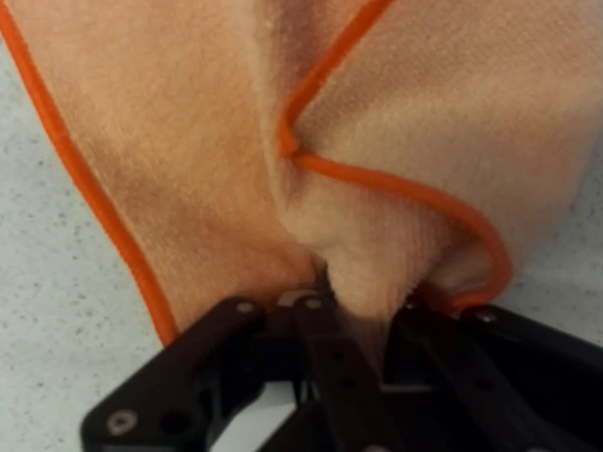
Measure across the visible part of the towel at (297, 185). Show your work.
Real size ≈ 16.3 cm
Endpoints: (76, 185), (577, 185)
Apparent size = 577 - 76 = 501 px
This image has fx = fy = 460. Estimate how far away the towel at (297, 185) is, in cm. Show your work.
Distance = focal length * real size / apparent size = 460 * 16.3 / 501 = 15.0 cm
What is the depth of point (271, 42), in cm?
12.7
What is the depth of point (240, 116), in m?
0.137
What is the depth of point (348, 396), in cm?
8.5
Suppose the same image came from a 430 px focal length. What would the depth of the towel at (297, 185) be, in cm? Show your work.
Distance = focal length * real size / apparent size = 430 * 16.3 / 501 = 14.0 cm
